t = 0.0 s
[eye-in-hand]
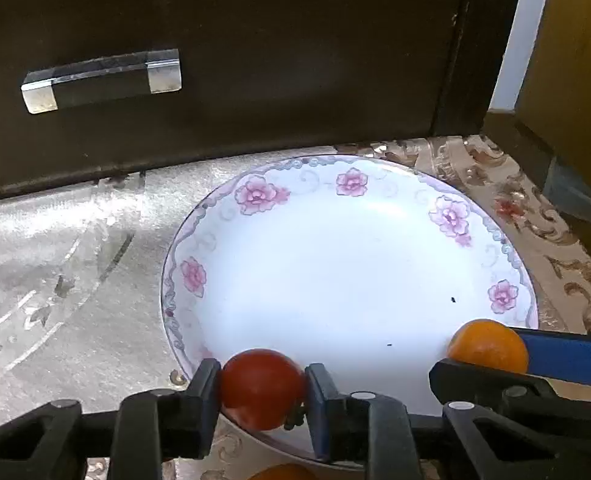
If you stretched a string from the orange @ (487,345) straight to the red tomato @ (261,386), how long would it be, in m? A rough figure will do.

around 0.09m

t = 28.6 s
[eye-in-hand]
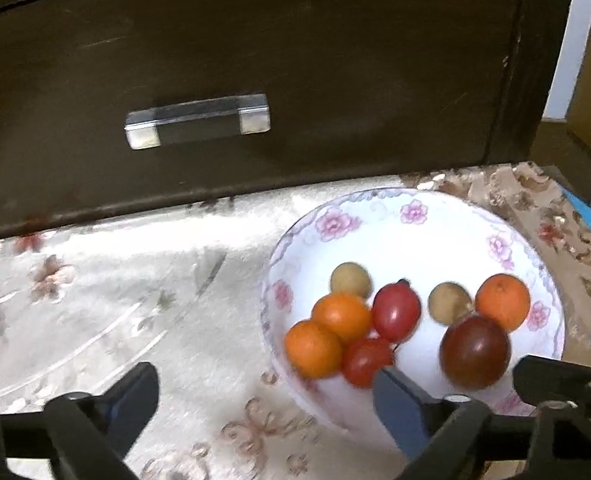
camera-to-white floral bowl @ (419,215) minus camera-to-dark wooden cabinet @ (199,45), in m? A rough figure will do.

around 0.05m

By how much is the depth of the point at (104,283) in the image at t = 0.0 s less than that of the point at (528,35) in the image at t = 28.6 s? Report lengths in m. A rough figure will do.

0.04m

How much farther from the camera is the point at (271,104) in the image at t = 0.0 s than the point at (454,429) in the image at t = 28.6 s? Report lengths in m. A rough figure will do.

0.19m

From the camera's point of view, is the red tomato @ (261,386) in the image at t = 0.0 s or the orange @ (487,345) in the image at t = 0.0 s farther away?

the orange

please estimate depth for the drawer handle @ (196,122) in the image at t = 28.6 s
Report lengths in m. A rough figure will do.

around 0.26m

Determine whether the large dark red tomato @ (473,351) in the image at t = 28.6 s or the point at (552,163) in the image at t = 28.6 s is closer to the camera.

the large dark red tomato @ (473,351) in the image at t = 28.6 s

